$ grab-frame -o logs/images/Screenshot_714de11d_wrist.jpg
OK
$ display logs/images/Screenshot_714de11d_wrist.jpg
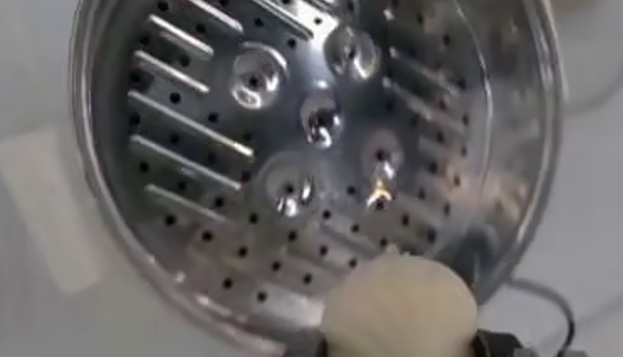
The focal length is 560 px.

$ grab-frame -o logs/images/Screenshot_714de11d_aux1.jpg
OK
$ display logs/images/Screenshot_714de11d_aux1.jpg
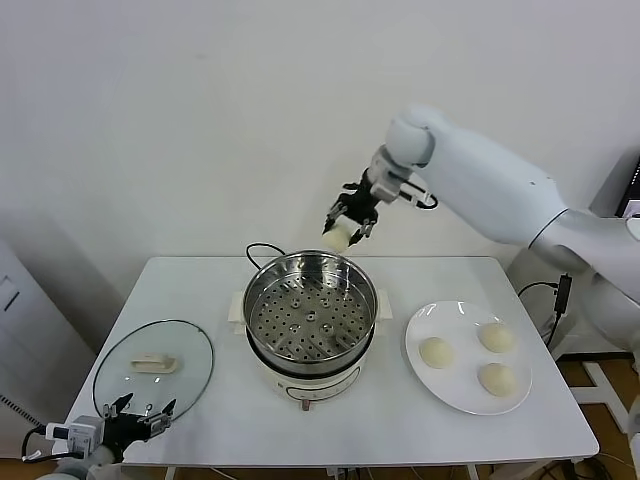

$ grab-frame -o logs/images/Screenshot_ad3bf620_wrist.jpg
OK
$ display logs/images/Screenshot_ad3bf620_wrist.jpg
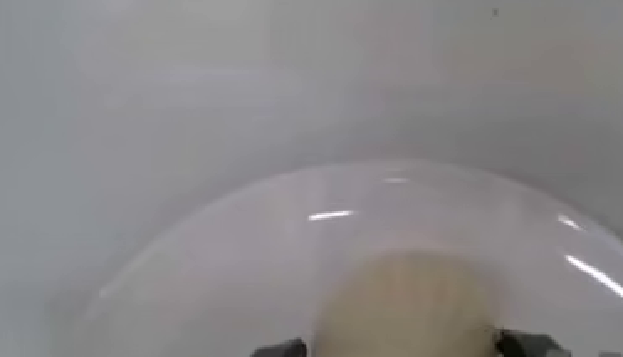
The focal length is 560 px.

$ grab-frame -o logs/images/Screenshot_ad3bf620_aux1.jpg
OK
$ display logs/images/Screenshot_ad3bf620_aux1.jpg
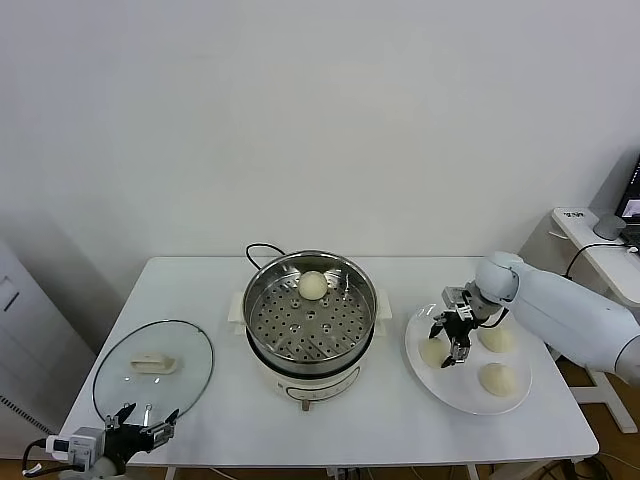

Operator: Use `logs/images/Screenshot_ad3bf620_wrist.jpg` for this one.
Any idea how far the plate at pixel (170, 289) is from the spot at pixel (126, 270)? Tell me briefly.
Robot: Roughly 2.0 centimetres.
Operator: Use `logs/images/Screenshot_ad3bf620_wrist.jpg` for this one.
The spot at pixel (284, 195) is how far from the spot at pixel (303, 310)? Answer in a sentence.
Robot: My estimate is 5.2 centimetres.
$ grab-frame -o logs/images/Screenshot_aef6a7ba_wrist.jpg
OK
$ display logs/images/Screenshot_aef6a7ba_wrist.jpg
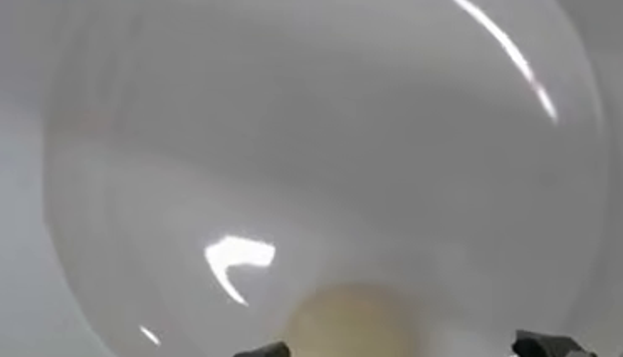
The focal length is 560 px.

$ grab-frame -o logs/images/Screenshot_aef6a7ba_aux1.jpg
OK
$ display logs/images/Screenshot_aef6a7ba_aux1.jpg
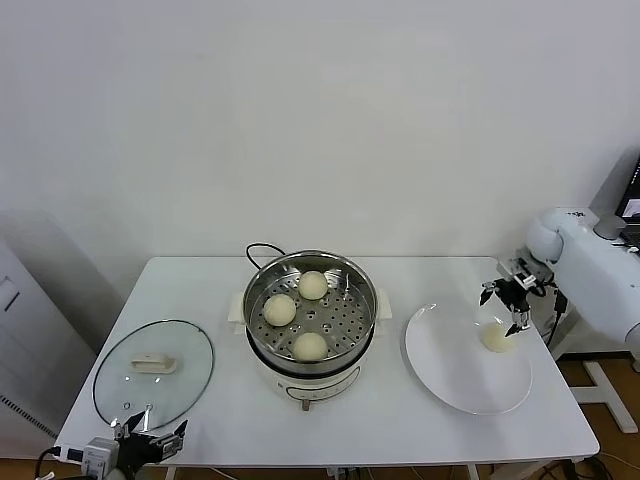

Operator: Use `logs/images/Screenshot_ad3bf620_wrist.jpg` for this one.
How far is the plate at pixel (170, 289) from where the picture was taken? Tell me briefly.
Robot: 24.5 centimetres, roughly.
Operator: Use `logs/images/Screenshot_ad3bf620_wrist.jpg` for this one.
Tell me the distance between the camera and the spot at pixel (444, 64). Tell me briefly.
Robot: Roughly 27.6 centimetres from the viewpoint.
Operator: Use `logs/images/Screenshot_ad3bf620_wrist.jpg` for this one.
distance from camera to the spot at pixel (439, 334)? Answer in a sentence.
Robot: That's 24.5 centimetres.
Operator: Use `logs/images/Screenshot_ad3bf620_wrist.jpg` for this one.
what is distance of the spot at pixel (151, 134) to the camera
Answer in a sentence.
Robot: I'd say 27.6 centimetres.
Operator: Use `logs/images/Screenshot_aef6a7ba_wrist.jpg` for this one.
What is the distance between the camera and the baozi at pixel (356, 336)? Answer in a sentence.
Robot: The camera is 31.4 centimetres from the baozi at pixel (356, 336).
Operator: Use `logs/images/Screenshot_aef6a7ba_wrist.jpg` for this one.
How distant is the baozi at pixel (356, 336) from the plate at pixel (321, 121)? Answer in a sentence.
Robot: They're about 12.6 centimetres apart.
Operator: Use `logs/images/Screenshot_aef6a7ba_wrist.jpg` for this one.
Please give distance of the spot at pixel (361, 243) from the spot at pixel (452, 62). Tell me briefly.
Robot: Around 11.8 centimetres.
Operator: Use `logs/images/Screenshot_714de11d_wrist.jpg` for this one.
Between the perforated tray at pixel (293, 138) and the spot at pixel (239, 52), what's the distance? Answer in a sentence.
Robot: My estimate is 6.3 centimetres.
